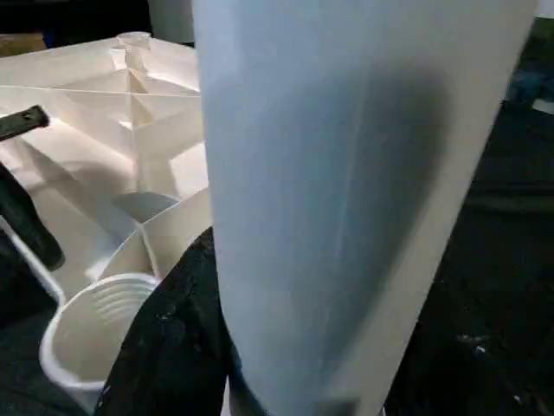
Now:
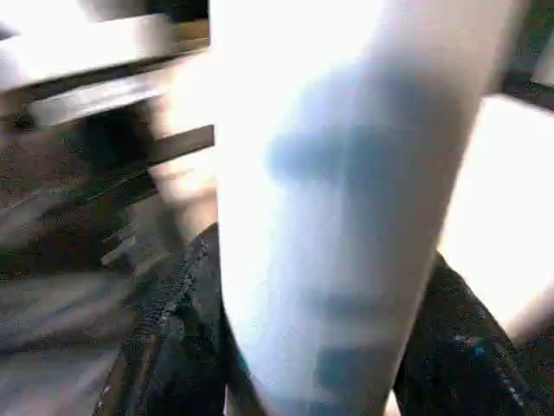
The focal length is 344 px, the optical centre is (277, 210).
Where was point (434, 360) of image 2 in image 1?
on the gripper
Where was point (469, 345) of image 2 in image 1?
on the gripper
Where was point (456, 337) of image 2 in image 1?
on the gripper
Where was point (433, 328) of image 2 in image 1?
on the gripper
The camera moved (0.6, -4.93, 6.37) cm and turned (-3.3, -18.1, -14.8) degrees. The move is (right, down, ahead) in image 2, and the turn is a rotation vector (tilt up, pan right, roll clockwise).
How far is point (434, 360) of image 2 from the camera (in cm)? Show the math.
In image 1: it moves with the camera, so can't triangulate
Estimated depth: about 6.6 cm
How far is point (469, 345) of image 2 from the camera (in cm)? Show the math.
In image 1: it moves with the camera, so can't triangulate
Estimated depth: about 6.1 cm
